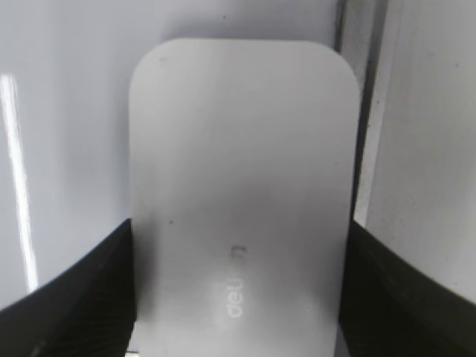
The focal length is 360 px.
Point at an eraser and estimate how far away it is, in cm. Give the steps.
Pixel: (238, 149)
Opposite edges: (132, 197), (350, 197)
Span in the image = 350 - 132 = 218 px
Physical span ≈ 6.1 cm
Distance from the camera = focal length × physical span / span in the image = 360 × 6.1 / 218 = 10.1 cm
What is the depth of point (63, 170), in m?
0.14
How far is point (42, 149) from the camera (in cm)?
14.0
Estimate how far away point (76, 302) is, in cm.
7.3
